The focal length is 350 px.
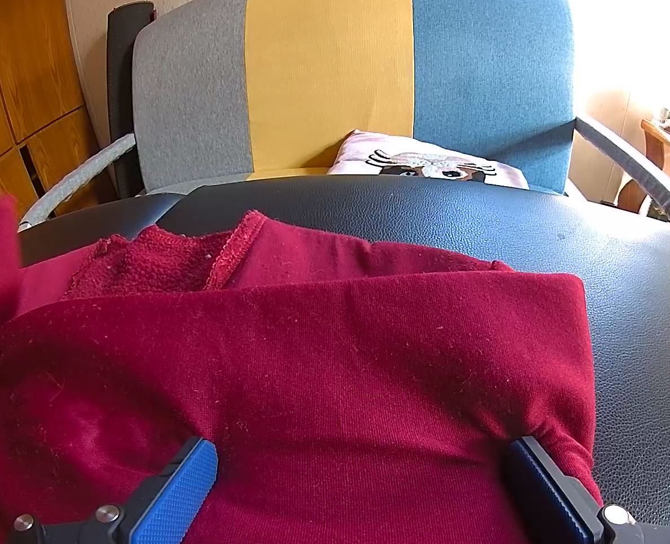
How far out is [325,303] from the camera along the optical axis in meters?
0.12

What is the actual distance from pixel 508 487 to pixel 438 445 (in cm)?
2.9

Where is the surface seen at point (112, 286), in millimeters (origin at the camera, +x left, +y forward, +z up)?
(142, 188, -3)

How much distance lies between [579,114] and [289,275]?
31.40 inches

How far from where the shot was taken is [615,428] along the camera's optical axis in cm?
9.9

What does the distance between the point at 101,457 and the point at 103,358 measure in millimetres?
42

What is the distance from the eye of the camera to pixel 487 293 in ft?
0.38

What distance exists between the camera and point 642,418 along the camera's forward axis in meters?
0.10

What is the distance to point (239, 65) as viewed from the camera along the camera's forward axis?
2.307ft

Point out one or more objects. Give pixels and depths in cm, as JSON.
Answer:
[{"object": "dark red sweater", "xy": [305, 370], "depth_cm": 11.4}, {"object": "white printed cushion", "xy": [429, 164], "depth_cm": 61.3}]

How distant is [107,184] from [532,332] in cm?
148.6

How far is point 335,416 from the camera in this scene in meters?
0.11

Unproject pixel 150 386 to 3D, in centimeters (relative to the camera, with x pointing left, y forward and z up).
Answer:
(7.2, 11.6, -4.1)

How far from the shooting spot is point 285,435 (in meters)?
0.11

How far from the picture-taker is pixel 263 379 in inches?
4.49

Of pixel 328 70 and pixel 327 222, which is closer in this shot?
pixel 327 222

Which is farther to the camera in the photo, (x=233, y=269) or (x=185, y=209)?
(x=185, y=209)

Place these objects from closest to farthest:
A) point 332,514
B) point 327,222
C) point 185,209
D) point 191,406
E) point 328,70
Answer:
point 332,514
point 191,406
point 327,222
point 185,209
point 328,70
